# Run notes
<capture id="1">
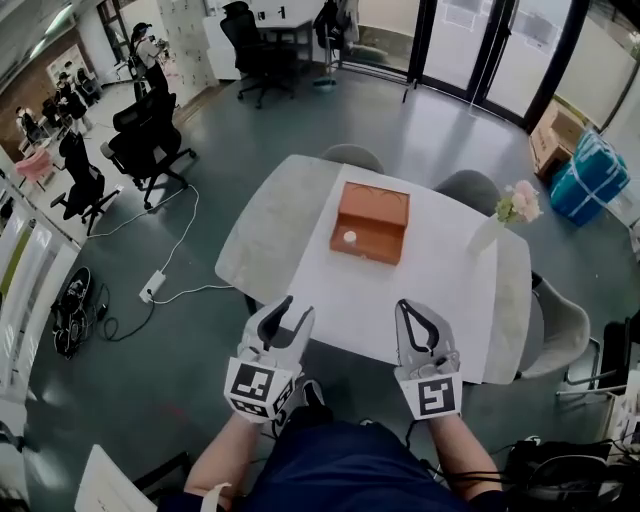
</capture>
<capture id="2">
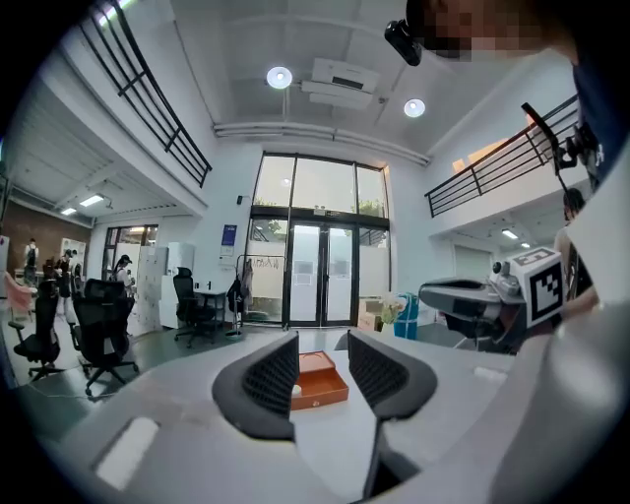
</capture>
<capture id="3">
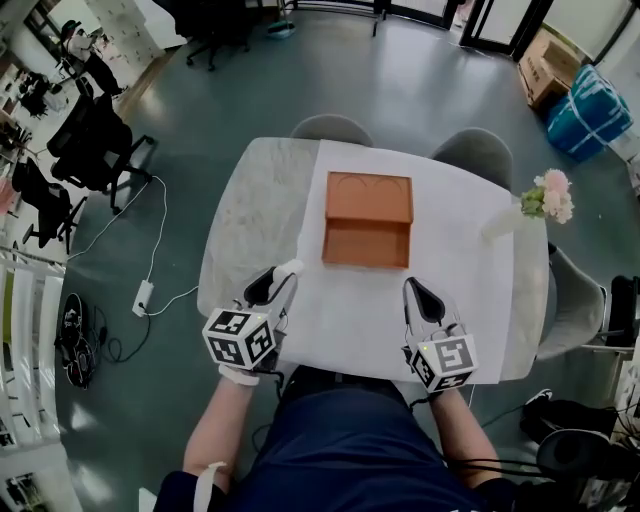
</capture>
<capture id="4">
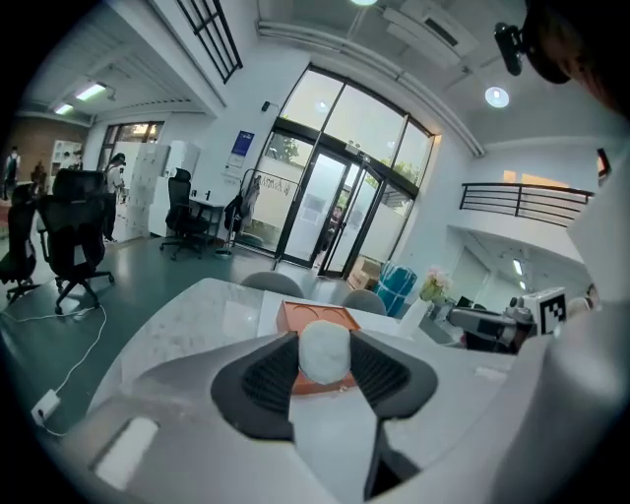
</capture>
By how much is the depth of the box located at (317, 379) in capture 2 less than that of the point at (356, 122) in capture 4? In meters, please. 1.83 m
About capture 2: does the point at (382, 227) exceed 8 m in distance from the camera Nope
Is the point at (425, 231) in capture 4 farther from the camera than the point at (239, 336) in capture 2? Yep
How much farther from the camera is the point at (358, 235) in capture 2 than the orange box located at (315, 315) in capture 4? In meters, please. 2.84 m
